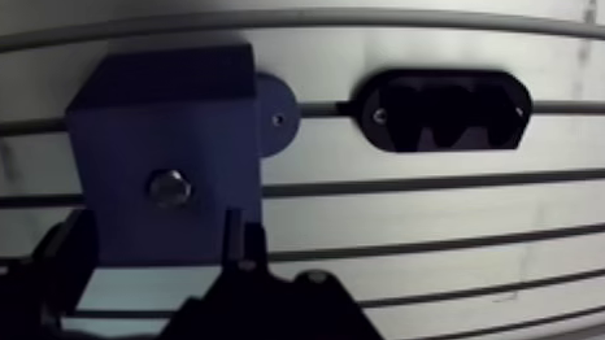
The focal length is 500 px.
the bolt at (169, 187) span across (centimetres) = 2
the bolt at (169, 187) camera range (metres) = 0.20
